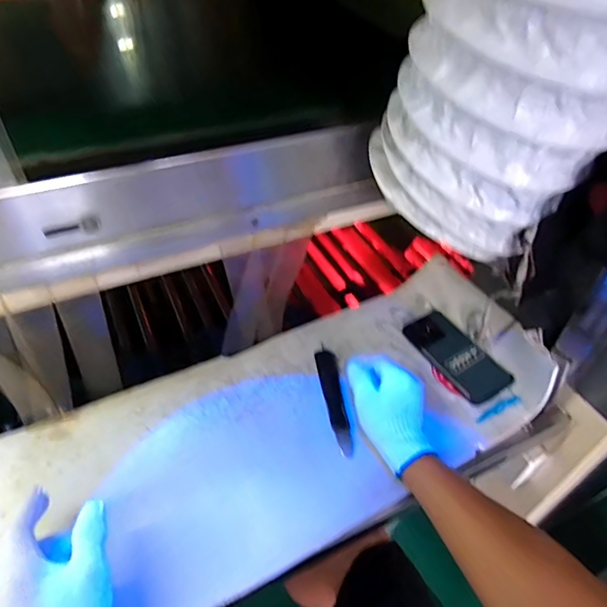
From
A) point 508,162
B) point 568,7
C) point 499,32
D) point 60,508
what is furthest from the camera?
point 60,508

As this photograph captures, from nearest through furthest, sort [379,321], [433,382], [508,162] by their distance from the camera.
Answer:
[508,162]
[433,382]
[379,321]

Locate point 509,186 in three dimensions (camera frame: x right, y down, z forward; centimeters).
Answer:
(19.0, -10.8, 42.9)

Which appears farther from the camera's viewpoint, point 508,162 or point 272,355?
point 272,355

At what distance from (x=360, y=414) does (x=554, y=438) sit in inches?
13.76

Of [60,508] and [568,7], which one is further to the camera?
[60,508]

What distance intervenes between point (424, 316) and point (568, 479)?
13.90 inches

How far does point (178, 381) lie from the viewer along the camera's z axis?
0.679m

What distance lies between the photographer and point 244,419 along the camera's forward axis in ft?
2.107

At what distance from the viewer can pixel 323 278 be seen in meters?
0.925

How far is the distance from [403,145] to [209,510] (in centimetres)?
47.2

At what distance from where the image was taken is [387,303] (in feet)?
2.667

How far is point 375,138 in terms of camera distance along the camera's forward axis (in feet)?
1.698

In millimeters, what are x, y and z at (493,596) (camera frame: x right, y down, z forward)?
(188, 289, 457)

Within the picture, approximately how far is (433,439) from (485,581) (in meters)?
0.197

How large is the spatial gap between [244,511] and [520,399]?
40.8 cm

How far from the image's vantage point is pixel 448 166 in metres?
0.449

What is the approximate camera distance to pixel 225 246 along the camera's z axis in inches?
22.81

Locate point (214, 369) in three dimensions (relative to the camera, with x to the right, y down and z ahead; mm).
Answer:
(-133, 99, 696)

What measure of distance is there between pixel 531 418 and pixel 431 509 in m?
0.225

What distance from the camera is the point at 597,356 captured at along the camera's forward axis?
0.592 m

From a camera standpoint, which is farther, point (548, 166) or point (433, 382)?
point (433, 382)

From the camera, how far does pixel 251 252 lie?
607 mm
